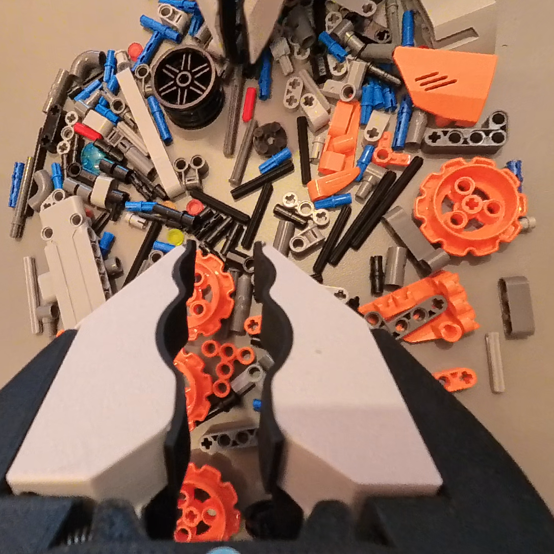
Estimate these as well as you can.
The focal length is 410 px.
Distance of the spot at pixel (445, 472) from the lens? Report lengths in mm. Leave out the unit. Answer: 68
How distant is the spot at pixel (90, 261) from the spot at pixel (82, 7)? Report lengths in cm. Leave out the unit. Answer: 14
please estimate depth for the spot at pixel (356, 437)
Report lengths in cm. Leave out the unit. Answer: 7
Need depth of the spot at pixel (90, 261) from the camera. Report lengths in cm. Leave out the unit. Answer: 18
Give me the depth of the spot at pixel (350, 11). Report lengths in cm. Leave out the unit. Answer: 20
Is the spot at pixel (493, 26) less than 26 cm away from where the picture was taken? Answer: yes
